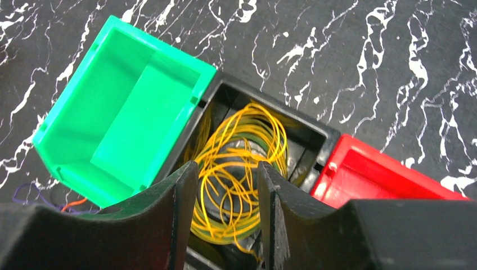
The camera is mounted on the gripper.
Q1. Sideways adjustment for the green plastic bin located at 109,130 in inches?
A1. left 5.9 inches

Q2. how far from the red plastic bin located at 353,174 are the gripper tips right now
In inches, please.
A2. 7.0 inches

